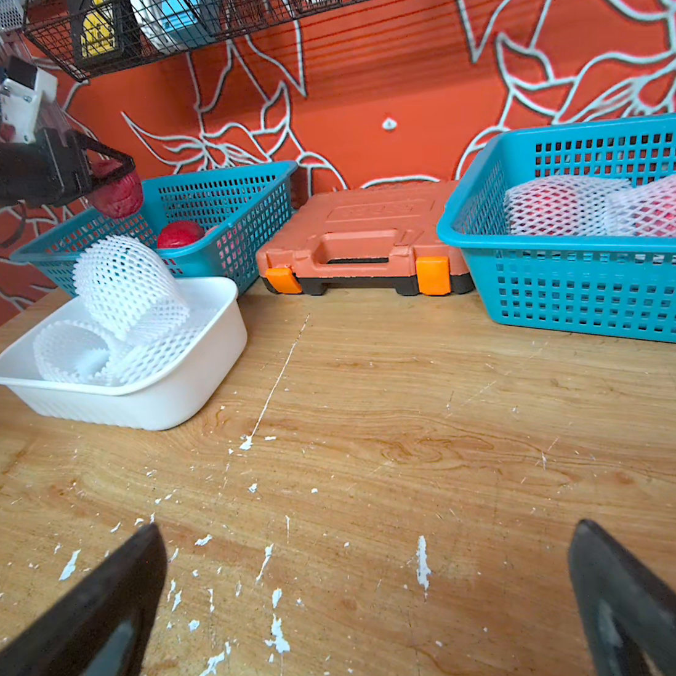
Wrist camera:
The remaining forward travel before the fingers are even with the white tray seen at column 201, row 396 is 9.9 inches.
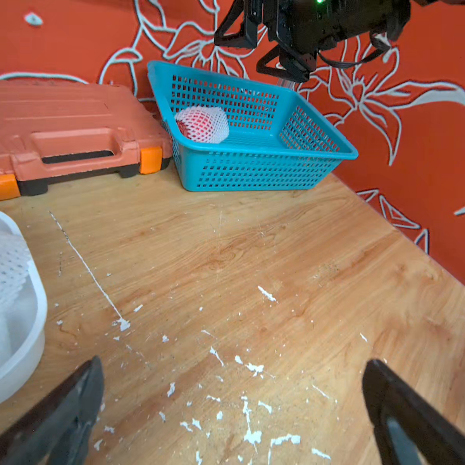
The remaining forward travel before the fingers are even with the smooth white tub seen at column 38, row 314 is 3.1 inches.
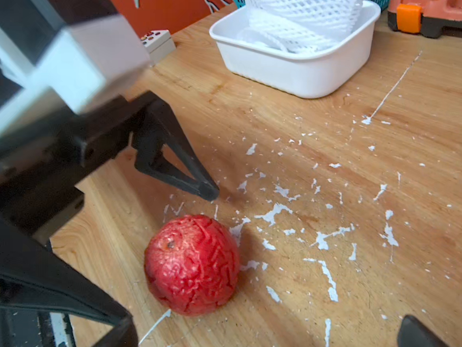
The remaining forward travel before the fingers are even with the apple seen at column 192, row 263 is 2.7 inches.
